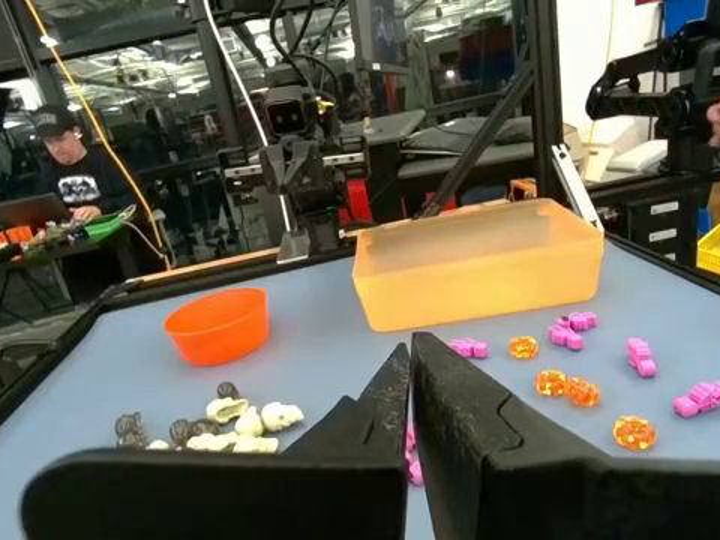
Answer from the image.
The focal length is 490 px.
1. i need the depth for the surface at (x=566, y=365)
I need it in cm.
39.8 cm
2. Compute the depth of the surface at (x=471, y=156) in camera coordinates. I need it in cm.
75.3 cm
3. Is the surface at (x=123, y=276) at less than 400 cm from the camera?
Yes
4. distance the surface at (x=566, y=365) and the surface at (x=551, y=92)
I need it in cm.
48.1 cm
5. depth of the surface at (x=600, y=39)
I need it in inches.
105.7 in
